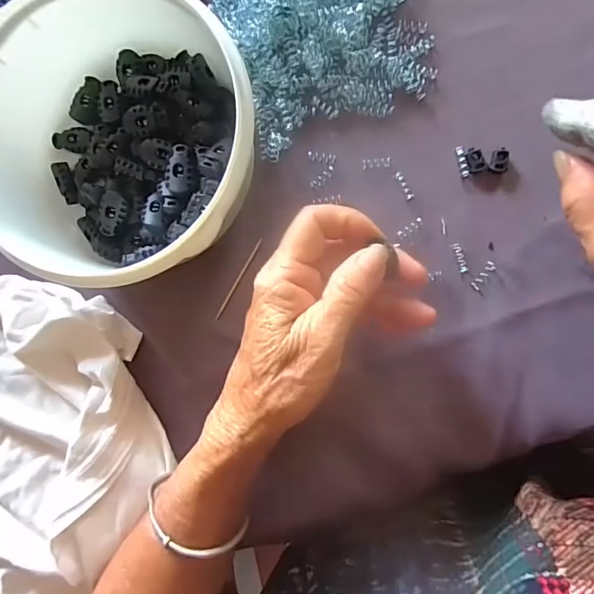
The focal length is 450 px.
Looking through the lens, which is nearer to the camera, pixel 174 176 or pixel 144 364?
pixel 174 176

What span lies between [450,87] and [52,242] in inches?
10.39

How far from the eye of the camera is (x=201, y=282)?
0.971ft

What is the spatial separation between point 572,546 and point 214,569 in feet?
0.639

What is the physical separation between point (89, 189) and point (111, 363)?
108 mm

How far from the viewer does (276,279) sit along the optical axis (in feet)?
0.717

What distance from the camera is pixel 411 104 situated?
28.2 cm

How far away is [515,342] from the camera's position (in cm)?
28.0

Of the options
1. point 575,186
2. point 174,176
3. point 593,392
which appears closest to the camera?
point 575,186

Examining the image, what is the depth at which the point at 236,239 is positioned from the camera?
0.943 ft

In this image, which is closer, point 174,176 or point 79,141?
point 174,176

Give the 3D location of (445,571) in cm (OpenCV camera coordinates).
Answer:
(8.5, 15.6, 26.7)

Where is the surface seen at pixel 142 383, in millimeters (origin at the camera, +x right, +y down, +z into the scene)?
(-103, 57, 300)

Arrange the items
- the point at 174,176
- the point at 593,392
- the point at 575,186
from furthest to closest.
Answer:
the point at 593,392 → the point at 174,176 → the point at 575,186

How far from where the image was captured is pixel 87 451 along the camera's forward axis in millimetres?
274

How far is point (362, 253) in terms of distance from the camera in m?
0.227

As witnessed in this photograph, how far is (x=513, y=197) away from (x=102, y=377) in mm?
276

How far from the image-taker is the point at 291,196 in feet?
0.943

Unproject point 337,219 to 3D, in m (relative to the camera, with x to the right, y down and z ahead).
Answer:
(0.020, -0.040, 0.229)

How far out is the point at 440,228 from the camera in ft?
0.933

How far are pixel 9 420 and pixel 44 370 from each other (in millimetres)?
39

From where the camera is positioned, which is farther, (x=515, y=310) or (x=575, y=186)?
(x=515, y=310)

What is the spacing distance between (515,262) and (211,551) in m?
0.242
